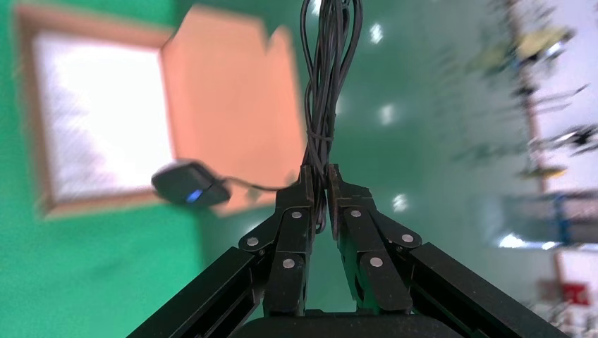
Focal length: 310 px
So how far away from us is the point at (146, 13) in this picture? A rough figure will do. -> Around 49 cm.
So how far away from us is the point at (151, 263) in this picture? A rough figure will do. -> Around 44 cm.
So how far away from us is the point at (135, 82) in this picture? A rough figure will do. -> Around 46 cm.
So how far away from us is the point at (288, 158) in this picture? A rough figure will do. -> Around 57 cm.
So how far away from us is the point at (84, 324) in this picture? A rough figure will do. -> Around 37 cm.
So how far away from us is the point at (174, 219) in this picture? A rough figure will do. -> Around 47 cm.
